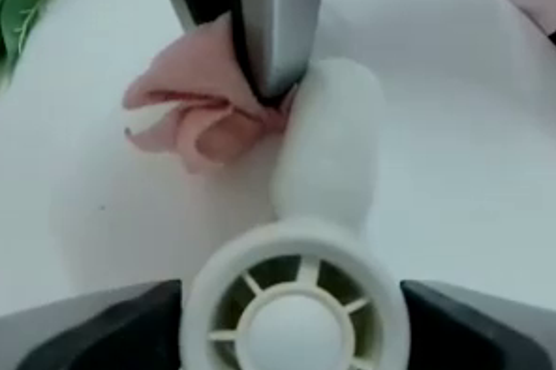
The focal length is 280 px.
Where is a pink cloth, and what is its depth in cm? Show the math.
Location: (216, 121)
Endpoints: (161, 54), (237, 156)
Size in pixels = √((237 - 161)² + (156 - 54)²) = 127 px
True size ≈ 5.3 cm
Distance from the camera = focal length · true size / size in pixels = 280 · 5.3 / 127 = 11.7 cm
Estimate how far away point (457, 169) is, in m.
0.133
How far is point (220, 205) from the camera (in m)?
0.126
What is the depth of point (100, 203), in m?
0.125
